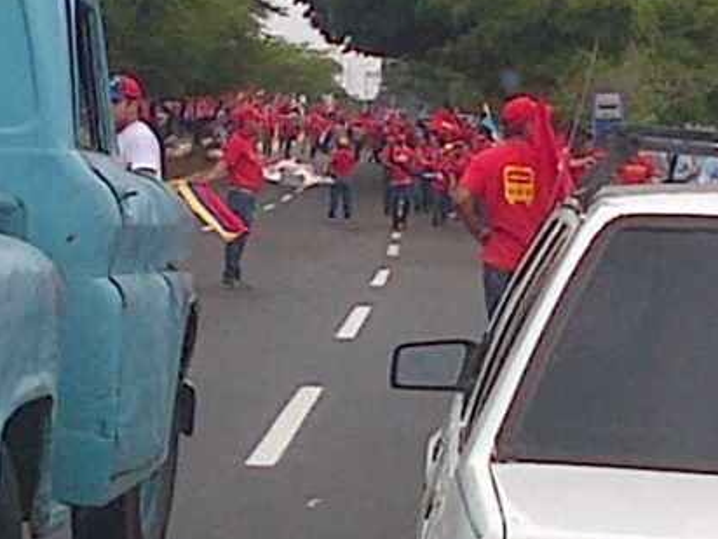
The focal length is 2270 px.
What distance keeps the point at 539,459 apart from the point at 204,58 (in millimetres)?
51291

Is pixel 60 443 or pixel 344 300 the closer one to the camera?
pixel 60 443

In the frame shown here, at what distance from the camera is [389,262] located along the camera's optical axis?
29092mm

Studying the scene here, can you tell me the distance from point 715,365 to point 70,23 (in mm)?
3522

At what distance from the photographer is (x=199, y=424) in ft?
43.0

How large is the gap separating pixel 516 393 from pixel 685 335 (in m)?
0.35

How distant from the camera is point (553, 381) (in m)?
4.34

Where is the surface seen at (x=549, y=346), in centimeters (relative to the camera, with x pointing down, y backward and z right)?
(15, -437, 37)

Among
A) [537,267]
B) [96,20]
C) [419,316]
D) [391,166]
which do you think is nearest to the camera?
[537,267]

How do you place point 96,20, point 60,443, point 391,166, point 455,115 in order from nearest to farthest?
point 60,443, point 96,20, point 391,166, point 455,115

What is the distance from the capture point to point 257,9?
6247 cm

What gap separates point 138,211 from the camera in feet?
23.4

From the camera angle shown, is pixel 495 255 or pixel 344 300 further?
pixel 344 300

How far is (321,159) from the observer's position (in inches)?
2701

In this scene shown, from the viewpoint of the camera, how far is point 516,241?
12.2 m

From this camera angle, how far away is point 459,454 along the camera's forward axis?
467 centimetres

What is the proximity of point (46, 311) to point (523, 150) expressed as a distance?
668cm

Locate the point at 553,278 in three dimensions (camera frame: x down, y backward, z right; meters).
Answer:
(0.02, -4.52, 0.39)

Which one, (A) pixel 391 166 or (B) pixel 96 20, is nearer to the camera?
(B) pixel 96 20

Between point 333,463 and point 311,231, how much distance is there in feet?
83.6

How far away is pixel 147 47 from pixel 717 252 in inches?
1743

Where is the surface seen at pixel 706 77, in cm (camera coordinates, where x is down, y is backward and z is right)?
(-337, -3971, 611)

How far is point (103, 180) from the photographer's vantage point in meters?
6.80
